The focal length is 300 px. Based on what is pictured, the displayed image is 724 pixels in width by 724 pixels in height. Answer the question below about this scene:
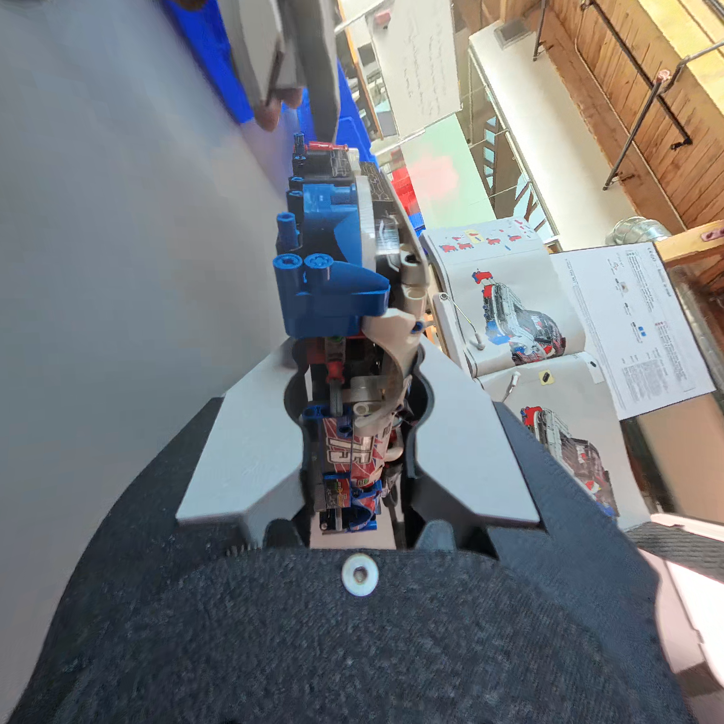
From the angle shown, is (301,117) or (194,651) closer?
(194,651)

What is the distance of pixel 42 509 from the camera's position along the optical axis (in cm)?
11.5

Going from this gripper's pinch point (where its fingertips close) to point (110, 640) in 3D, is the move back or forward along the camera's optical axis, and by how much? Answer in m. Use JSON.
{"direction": "back", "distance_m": 0.107}

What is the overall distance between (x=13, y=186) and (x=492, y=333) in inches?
18.83

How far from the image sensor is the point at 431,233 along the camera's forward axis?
0.496 meters

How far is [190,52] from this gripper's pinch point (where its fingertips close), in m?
0.377

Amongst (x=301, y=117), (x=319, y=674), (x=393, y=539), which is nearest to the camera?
(x=319, y=674)

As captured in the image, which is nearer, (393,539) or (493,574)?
(493,574)

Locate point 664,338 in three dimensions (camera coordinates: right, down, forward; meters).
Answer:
(0.517, -0.040, 0.518)

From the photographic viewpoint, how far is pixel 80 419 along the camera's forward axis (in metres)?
0.134

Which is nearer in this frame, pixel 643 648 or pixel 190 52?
pixel 643 648

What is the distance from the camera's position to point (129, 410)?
154mm

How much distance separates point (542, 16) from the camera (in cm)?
387.5

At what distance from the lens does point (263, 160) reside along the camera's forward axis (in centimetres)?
39.6

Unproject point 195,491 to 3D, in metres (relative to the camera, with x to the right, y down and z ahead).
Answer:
(-0.036, 0.028, 0.066)

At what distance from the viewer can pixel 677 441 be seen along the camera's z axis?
2.991 metres

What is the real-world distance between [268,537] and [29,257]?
0.169 meters

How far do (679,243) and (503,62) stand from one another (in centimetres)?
421.8

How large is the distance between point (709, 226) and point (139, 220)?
3.389m

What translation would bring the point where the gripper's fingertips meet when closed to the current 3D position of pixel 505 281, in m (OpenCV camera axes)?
(0.226, -0.112, 0.324)

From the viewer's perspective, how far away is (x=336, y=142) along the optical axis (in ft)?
1.920

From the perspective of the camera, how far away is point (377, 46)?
2.318 m

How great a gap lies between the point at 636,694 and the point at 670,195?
200.30 inches

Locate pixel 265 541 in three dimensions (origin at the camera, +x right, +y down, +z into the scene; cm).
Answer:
(-2.1, 3.9, 6.5)

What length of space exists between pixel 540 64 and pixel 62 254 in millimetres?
6371

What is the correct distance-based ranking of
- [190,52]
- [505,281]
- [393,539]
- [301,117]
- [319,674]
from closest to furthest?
[319,674] → [190,52] → [393,539] → [505,281] → [301,117]

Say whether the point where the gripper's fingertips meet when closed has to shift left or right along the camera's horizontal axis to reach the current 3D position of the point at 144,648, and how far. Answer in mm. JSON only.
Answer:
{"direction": "left", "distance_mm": 30}
